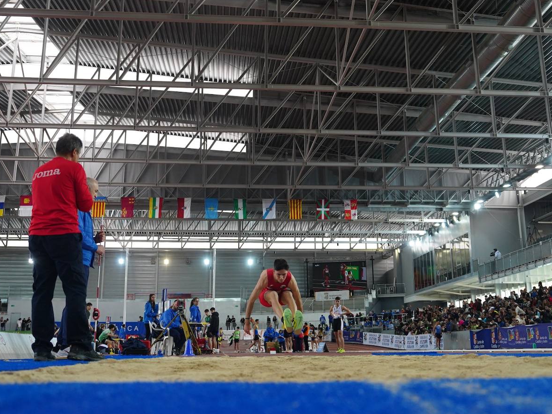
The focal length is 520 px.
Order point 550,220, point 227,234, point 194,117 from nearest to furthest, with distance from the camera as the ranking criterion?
point 194,117, point 550,220, point 227,234

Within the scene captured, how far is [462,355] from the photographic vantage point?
18.5 ft

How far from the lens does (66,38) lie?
21.3 meters

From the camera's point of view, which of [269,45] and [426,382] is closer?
[426,382]

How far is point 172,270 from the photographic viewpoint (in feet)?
168

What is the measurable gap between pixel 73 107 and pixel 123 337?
35.5 ft

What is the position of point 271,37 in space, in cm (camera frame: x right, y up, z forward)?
(-16, 649, 1994)

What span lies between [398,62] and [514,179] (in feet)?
41.8

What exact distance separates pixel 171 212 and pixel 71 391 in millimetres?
39500

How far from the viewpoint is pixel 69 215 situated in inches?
191

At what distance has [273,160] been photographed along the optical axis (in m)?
31.3

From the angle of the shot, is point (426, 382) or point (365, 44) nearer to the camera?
point (426, 382)

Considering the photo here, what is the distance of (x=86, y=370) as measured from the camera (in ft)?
9.35

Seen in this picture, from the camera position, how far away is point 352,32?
19.9 metres

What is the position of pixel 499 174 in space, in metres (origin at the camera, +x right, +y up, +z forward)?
(13.84, 1.99, 31.78)

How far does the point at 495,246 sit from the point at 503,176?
791cm

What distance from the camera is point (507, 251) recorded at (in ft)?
122

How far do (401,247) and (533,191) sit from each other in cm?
1967

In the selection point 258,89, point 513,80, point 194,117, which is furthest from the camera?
point 194,117

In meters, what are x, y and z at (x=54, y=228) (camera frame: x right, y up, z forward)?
(-2.01, -0.19, 4.78)

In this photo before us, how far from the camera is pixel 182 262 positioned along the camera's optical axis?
5132 cm

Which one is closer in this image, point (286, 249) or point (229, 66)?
point (229, 66)

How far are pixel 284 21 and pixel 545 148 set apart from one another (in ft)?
64.2
